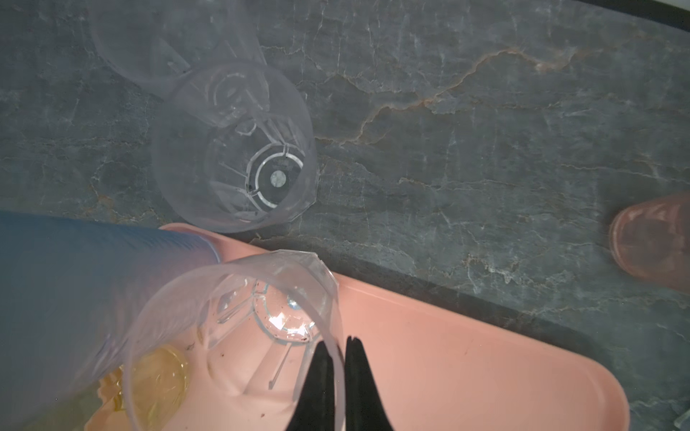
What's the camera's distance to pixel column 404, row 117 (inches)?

Looks like 8.2 inches.

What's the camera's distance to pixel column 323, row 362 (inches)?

Looks like 3.1 inches.

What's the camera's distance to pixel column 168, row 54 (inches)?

Looks like 9.0 inches.

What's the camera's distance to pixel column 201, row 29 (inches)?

Looks like 9.0 inches.

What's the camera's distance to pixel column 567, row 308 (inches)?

Looks like 7.3 inches.

